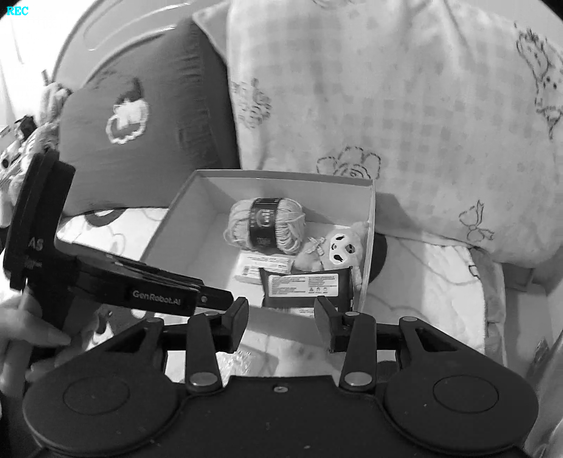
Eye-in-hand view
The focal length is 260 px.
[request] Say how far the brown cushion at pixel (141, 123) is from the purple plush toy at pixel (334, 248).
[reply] 393 mm
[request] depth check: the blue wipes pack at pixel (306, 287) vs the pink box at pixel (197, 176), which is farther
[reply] The pink box
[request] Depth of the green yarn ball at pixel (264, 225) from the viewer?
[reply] 367 mm
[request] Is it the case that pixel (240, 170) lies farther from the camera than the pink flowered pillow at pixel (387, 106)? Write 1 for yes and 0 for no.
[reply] 1
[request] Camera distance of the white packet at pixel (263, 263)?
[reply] 393 mm
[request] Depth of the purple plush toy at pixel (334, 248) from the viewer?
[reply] 358 mm
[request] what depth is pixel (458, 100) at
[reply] 222 mm
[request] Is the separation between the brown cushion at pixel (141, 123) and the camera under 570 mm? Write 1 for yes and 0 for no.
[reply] 1
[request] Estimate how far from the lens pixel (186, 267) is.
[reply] 408 mm
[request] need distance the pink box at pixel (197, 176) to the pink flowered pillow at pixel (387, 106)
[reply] 304 mm
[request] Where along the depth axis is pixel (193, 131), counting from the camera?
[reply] 384 mm
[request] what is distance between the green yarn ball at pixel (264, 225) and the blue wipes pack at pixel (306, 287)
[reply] 103 mm
